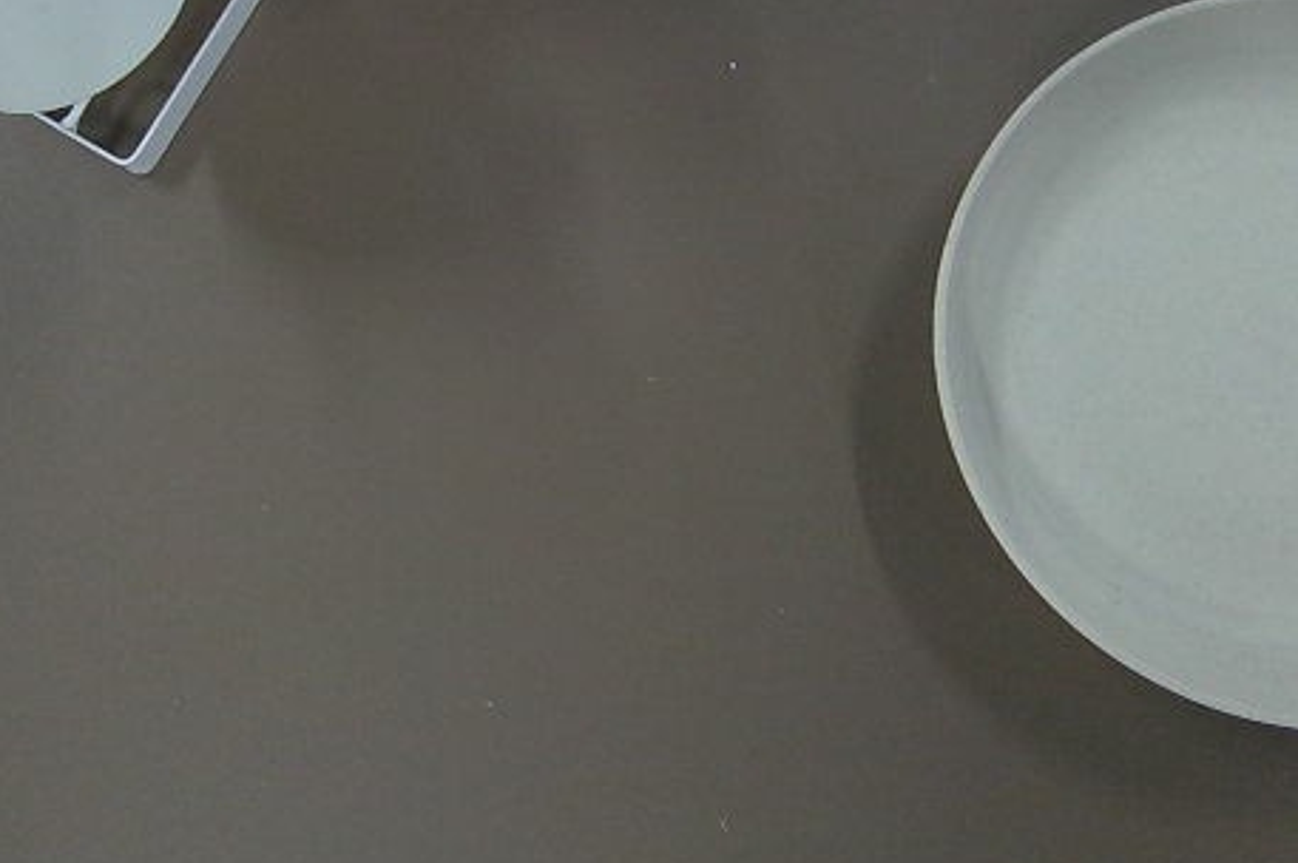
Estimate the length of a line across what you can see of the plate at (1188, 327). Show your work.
Physical size ≈ 19.1 cm
Opposite edges: (1188, 4), (1188, 696)
Size in pixels = 696 - 4 = 692 px
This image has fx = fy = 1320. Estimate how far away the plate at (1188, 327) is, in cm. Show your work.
Distance = focal length · physical size / size in pixels = 1320 · 19.1 / 692 = 36.4 cm
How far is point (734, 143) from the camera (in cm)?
40.3
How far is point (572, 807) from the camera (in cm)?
37.6
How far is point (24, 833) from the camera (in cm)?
39.0
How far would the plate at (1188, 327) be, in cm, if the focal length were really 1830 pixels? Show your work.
Distance = focal length · physical size / size in pixels = 1830 · 19.1 / 692 = 50.5 cm
